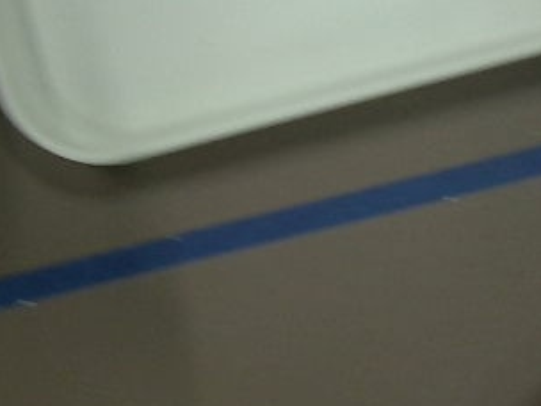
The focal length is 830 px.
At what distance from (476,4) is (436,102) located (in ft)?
0.116

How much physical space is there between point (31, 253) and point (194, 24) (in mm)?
93

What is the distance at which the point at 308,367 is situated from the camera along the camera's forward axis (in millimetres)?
269

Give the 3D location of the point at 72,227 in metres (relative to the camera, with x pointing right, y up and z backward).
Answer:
(-0.065, -0.008, -0.270)

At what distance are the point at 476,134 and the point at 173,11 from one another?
10.9cm

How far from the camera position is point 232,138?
275 millimetres

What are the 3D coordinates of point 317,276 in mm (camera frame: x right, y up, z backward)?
(16, -24, -273)

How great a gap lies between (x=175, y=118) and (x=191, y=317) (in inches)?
2.57

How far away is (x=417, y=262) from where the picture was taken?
0.275 m

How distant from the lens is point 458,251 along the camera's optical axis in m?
0.276

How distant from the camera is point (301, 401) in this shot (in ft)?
0.876

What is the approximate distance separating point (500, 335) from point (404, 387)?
0.036 metres

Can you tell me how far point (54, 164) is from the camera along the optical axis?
10.67 inches

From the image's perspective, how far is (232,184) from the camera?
0.274 metres

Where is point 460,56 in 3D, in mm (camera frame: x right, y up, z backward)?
(63, 49, -276)

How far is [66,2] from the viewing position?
27.4cm

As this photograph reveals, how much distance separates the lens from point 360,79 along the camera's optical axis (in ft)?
0.894

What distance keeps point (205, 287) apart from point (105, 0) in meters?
0.101
